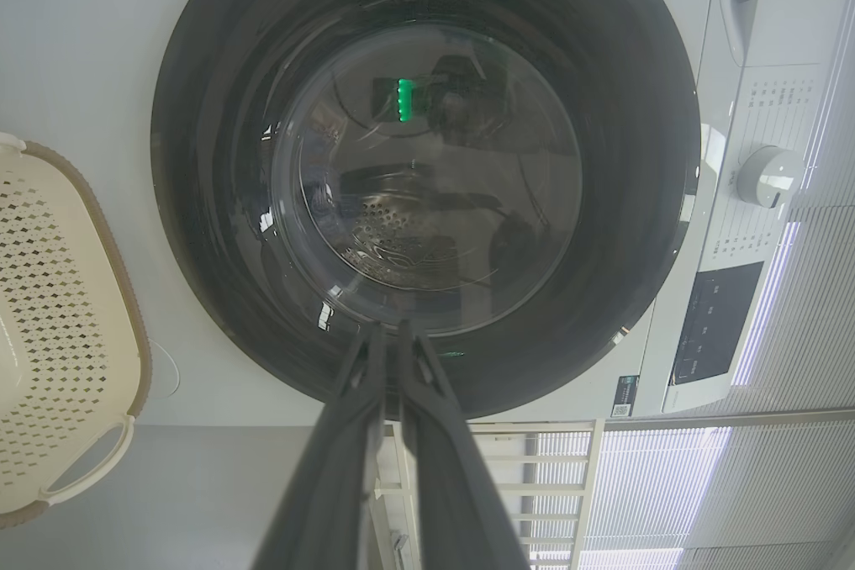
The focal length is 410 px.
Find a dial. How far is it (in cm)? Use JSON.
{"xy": [769, 176], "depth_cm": 40.1}
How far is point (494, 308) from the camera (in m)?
0.436
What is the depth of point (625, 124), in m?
0.340
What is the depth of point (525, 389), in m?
0.444
